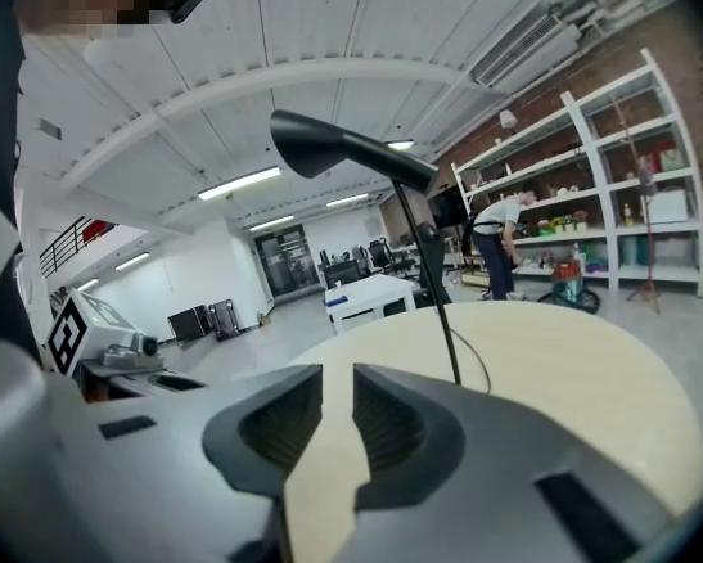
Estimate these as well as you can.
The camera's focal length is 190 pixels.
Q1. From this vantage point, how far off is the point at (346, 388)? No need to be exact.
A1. 0.5 metres

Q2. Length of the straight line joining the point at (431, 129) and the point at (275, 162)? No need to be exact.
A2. 2.8 metres

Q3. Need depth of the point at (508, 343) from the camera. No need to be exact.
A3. 0.4 metres

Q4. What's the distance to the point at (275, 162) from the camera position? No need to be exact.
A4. 2.6 metres

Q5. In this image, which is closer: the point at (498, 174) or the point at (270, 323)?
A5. the point at (498, 174)

